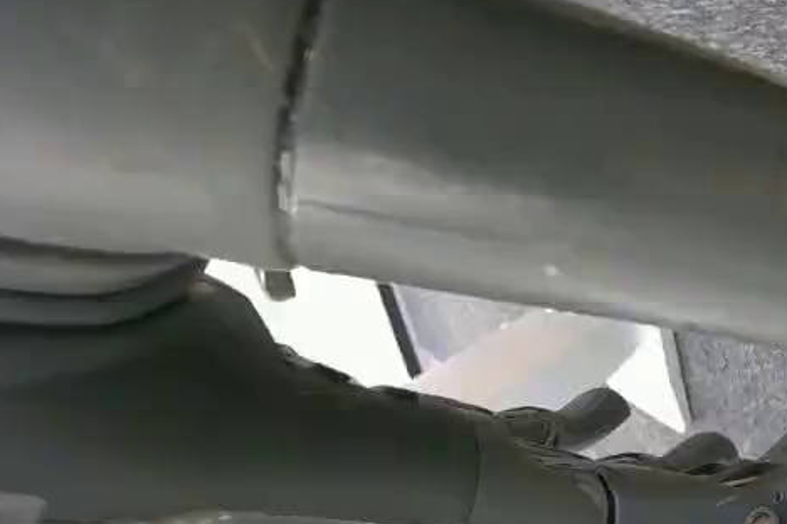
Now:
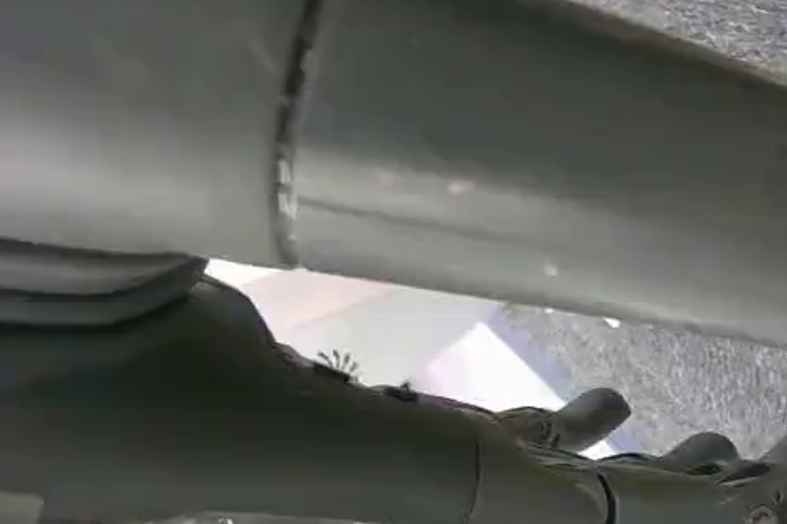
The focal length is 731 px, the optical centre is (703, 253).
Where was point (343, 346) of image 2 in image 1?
hidden
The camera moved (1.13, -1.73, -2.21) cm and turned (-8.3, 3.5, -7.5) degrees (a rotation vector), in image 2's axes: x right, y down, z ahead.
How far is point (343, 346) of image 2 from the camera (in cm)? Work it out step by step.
Same point in image 1: hidden, so can't triangulate
Depth ≈ 103.7 cm
